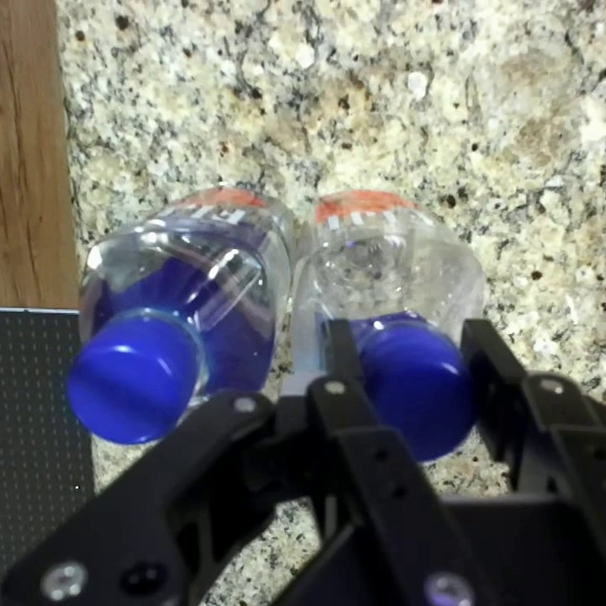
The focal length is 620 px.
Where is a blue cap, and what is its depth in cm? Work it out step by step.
Location: (133, 375)
Edge pixels: (67, 380), (196, 380)
Size in the image = 196 − 67 = 129 px
Physical size ≈ 3.1 cm
Distance from the camera = focal length × physical size ÷ size in the image = 620 × 3.1 ÷ 129 = 14.9 cm
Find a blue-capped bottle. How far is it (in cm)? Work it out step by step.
Location: (189, 270)
Edge pixels: (81, 301), (277, 331)
Size in the image = √((277 − 81)² + (331 − 301)²) = 198 px
Physical size ≈ 6.2 cm
Distance from the camera = focal length × physical size ÷ size in the image = 620 × 6.2 ÷ 198 = 19.4 cm
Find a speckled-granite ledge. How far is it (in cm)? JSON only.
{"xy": [604, 131], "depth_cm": 29.8}
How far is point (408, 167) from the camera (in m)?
0.308
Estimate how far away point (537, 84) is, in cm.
29.3
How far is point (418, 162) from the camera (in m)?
0.307
